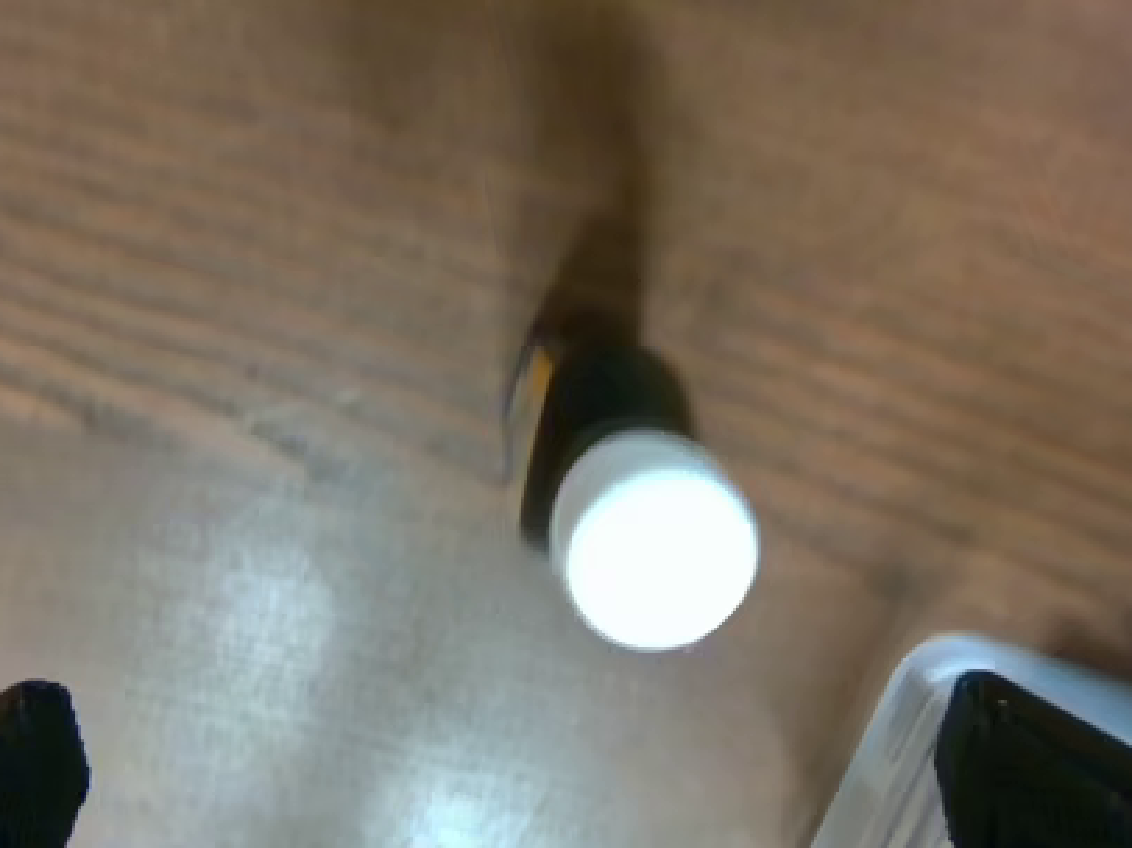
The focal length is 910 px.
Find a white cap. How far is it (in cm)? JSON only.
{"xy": [653, 517], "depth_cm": 13.6}
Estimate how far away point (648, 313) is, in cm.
24.3
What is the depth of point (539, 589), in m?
0.257
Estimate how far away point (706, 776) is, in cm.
27.1
